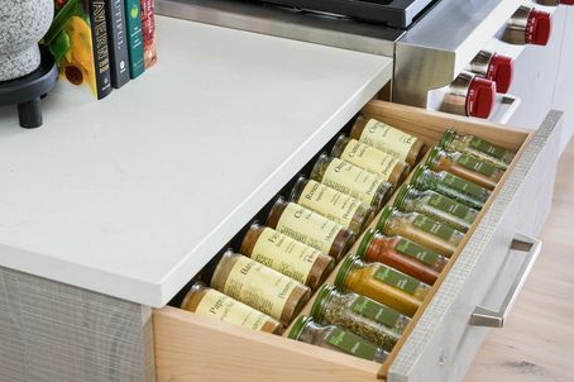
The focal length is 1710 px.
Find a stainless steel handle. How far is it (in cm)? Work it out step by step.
Position in the image: (515, 289)
Endpoints: (487, 325), (536, 239)
Size in the image = sqrt((536 - 487)**2 + (325 - 239)**2) = 99 px
Actual size ~ 10.7 cm
Depth = focal length * actual size / size in the image = 1710 * 10.7 / 99 = 184.8 cm
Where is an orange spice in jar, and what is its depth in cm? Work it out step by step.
Position in the image: (226, 309)
Endpoints: (186, 295), (281, 328)
Size in the image = sqrt((281 - 186)**2 + (328 - 295)**2) = 101 px
Actual size ~ 10.0 cm
Depth = focal length * actual size / size in the image = 1710 * 10.0 / 101 = 169.3 cm
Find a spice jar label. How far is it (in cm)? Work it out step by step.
Position in the image: (259, 286)
Endpoints: (229, 272), (288, 299)
Size in the image = sqrt((288 - 229)**2 + (299 - 272)**2) = 65 px
Actual size ~ 6.6 cm
Depth = focal length * actual size / size in the image = 1710 * 6.6 / 65 = 173.6 cm
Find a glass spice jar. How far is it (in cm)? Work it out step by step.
Position in the image: (335, 339)
Endpoints: (292, 325), (387, 357)
Size in the image = sqrt((387 - 292)**2 + (357 - 325)**2) = 100 px
Actual size ~ 9.9 cm
Depth = focal length * actual size / size in the image = 1710 * 9.9 / 100 = 169.3 cm
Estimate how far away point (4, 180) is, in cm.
177.1
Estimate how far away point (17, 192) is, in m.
1.75
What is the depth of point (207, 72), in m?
2.02
